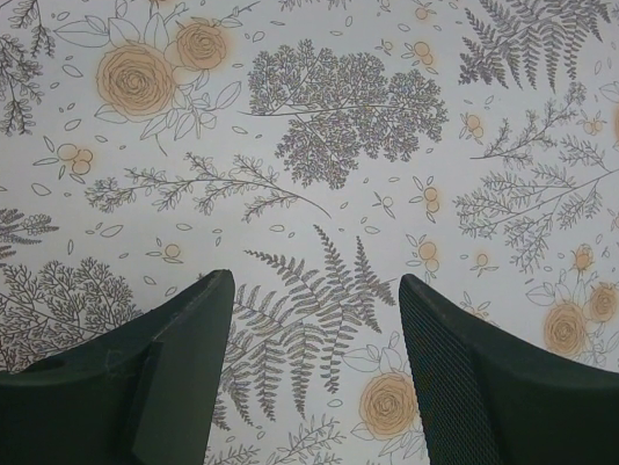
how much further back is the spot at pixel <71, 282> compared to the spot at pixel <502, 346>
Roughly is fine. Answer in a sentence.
Taking the spot at pixel <502, 346> as the reference, the spot at pixel <71, 282> is farther away by 14 centimetres.
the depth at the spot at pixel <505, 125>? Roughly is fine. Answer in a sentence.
Seen from the camera, the spot at pixel <505, 125> lies at a depth of 31 centimetres.
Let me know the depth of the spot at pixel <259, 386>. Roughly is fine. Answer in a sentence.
In this image, the depth of the spot at pixel <259, 386> is roughly 25 centimetres.
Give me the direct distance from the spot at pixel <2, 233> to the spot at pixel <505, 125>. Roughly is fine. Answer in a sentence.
The real-world distance between the spot at pixel <2, 233> and the spot at pixel <505, 125> is approximately 31 centimetres.
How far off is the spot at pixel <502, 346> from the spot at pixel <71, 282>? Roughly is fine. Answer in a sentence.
distance from the spot at pixel <71, 282> to the spot at pixel <502, 346> is roughly 21 centimetres
